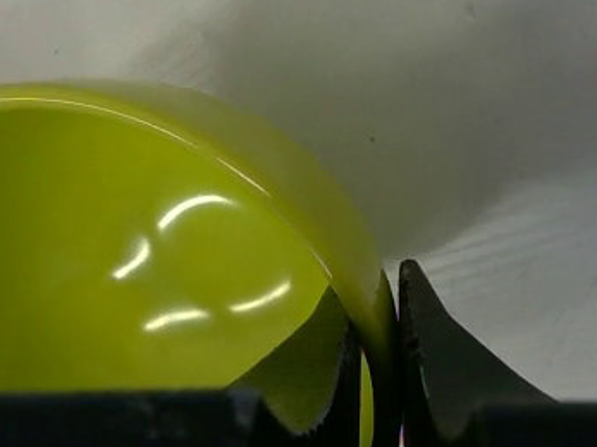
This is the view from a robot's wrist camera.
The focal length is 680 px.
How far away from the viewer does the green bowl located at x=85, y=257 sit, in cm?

17.3

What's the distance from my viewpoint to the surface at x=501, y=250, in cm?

16.6

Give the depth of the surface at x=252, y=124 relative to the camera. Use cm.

12.4

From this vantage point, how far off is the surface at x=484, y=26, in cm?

14.1

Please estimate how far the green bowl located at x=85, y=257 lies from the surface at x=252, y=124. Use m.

0.070

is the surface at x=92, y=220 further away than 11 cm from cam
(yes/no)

yes

